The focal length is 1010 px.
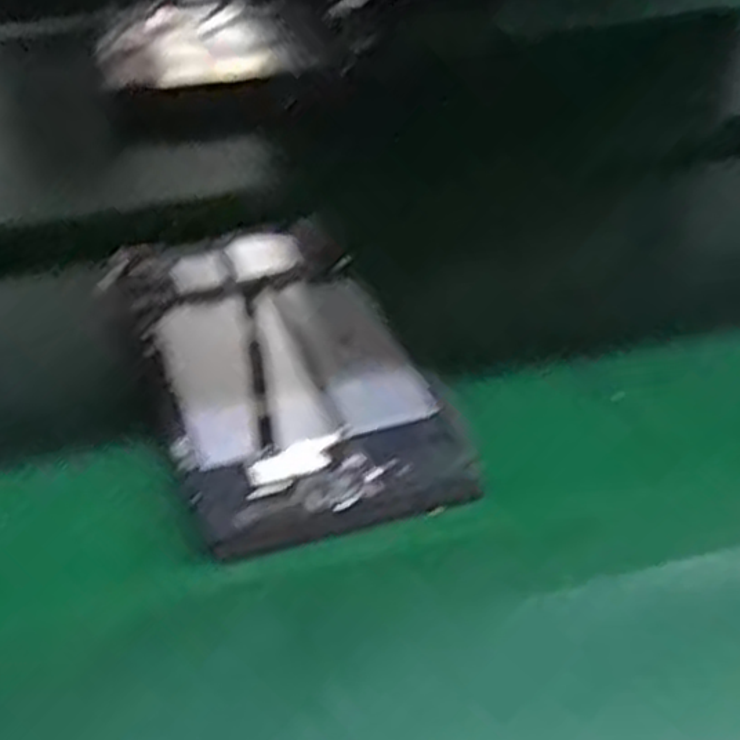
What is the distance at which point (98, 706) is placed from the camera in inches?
17.24

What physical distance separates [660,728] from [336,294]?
0.314 metres

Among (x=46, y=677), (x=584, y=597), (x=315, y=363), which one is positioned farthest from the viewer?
(x=315, y=363)

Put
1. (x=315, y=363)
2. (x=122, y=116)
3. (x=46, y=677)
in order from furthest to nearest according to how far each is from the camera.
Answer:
(x=122, y=116)
(x=315, y=363)
(x=46, y=677)

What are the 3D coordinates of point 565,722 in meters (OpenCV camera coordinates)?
(0.093, 0.169, 0.476)

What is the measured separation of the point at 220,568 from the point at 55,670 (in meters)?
0.097

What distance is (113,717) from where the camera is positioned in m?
0.437

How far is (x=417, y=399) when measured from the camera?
566mm

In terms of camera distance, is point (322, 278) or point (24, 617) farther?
point (322, 278)

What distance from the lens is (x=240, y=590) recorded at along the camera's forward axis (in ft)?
1.620

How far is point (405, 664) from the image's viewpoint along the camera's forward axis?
0.483 metres

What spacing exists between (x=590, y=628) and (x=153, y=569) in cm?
21.8

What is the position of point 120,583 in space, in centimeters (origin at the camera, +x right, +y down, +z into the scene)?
(-12.3, 10.5, 47.9)

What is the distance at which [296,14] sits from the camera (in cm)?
89.7

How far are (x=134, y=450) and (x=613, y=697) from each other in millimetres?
274

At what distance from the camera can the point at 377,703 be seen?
0.471m

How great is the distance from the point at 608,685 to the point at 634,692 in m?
0.012

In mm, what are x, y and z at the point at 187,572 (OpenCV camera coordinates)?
(-92, 102, 493)

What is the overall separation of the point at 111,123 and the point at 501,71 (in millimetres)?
325

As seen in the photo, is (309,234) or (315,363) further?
(309,234)

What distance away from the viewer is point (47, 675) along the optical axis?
438 mm

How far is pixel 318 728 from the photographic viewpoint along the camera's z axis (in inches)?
18.00

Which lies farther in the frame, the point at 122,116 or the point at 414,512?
the point at 122,116
